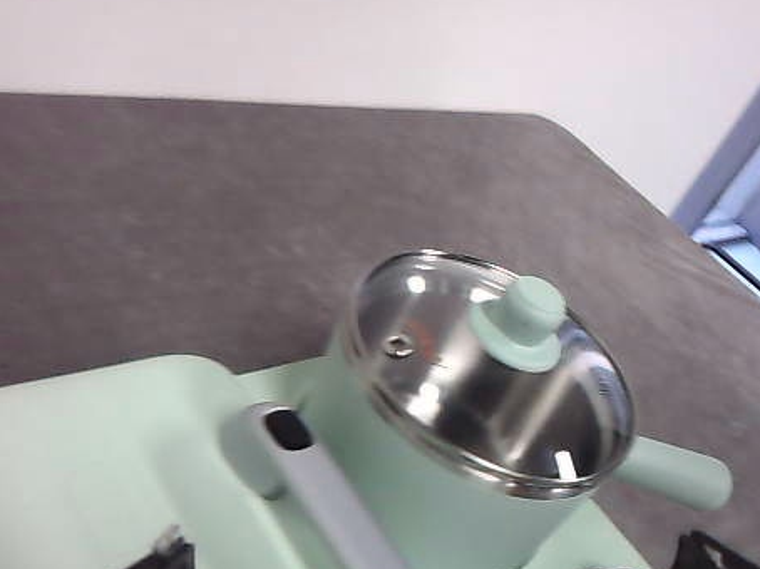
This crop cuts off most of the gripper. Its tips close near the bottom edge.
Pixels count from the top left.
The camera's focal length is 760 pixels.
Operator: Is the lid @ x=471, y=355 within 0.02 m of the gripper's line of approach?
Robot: No
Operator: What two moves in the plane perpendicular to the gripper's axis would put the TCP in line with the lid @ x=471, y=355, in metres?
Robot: 0.014 m to the right, 0.042 m down
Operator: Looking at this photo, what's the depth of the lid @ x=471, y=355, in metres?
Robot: Around 0.350 m
